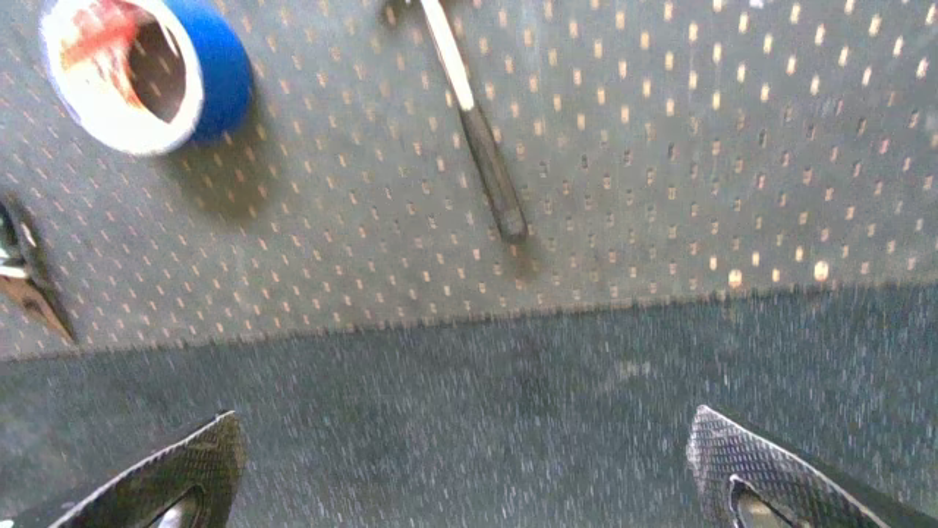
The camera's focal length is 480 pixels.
Where's the tape roll near <148, 65> relative to the claw, left or right?
Answer: left
tcp to the tape roll near <148, 65> along the approach axis, how far
Give it in centimeters.
Answer: 23.0 cm
distance from fingertips to the hammer near <490, 163>, in centimeters?
Answer: 22.2 cm
For the fingertips to meet the pegboard near <714, 126>, what sideways, vertical and forward/back shift is required, in centimeters?
Answer: 13.9 cm right, 1.5 cm up and 21.1 cm forward
